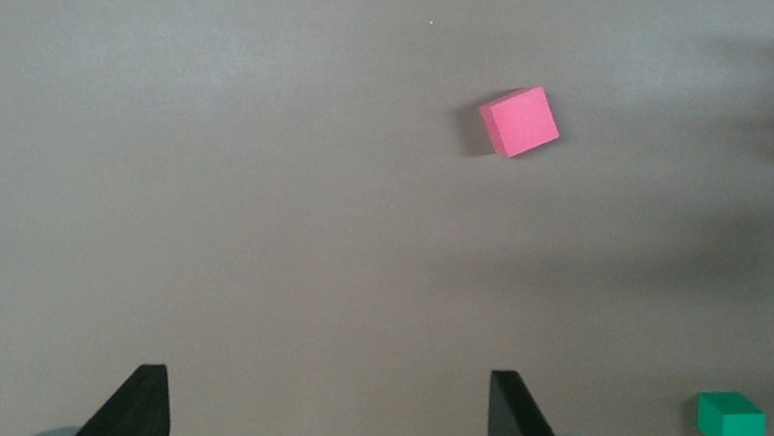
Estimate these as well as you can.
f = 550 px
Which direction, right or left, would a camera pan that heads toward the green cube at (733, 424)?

right

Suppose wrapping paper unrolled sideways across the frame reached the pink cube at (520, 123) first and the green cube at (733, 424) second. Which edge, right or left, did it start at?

left

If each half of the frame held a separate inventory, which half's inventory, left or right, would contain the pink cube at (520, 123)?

right

